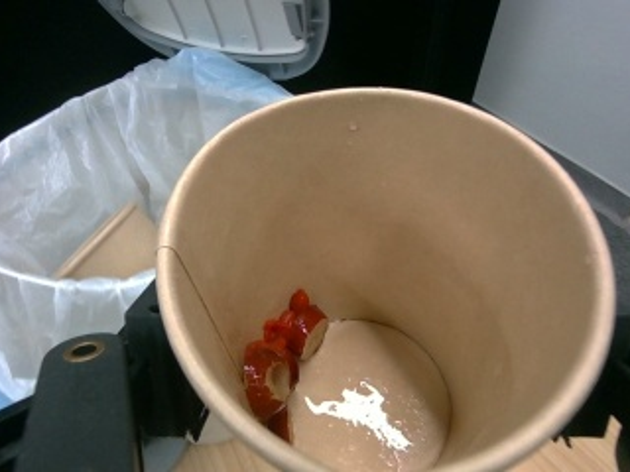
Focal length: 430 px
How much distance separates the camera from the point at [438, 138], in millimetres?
96 millimetres
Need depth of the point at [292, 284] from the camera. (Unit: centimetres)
13.7 centimetres
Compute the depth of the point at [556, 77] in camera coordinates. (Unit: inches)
55.9 inches
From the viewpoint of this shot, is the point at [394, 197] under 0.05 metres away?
no
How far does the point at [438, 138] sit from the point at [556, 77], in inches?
63.9 inches
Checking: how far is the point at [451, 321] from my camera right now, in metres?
0.127 metres
